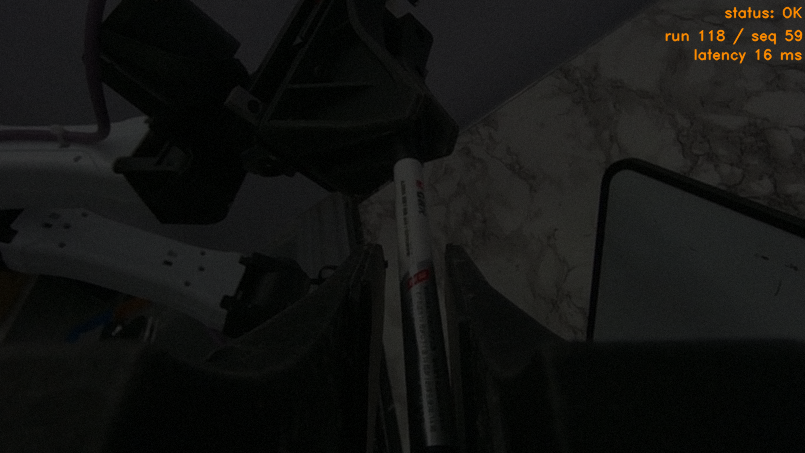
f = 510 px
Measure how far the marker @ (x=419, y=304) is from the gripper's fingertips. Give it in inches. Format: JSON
{"answer_in": 0.8}
